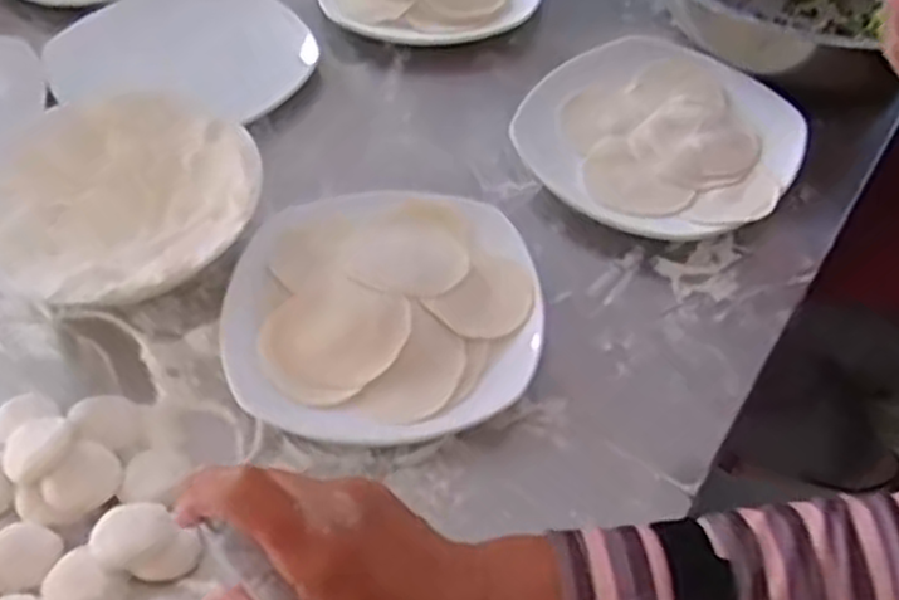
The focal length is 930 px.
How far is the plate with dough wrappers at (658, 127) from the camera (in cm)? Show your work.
Endpoints: (535, 85), (776, 204)
True size ~ 19.0 cm
Apparent size = sqrt((776 - 535)**2 + (204 - 85)**2) = 269 px
Distance from the camera = focal length * true size / apparent size = 930 * 19.0 / 269 = 65.7 cm
